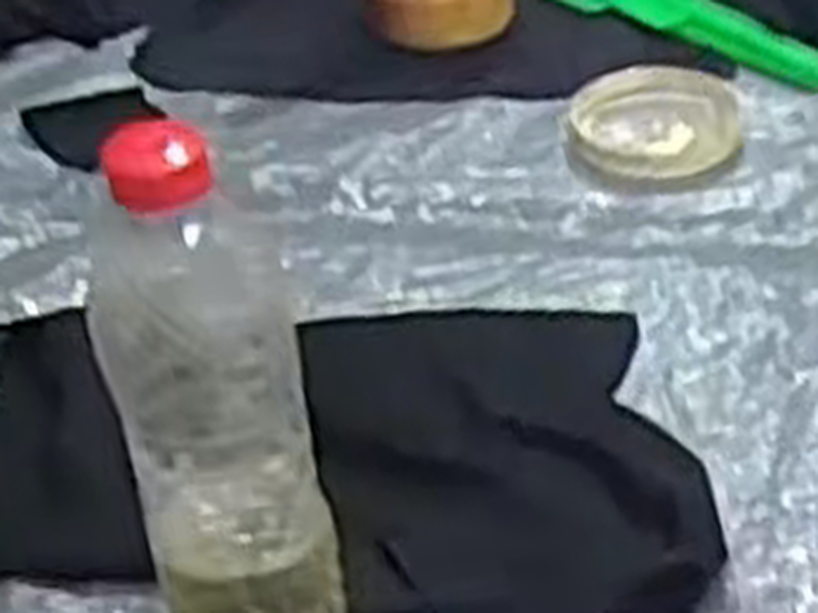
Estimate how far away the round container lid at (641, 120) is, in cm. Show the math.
Endpoints: (561, 125), (743, 125)
Physical span ≈ 9.9 cm
Span in pixels = 743 - 561 = 182 px
Focal length ≈ 1870 px
Depth = focal length × physical span / span in pixels = 1870 × 9.9 / 182 = 101.7 cm
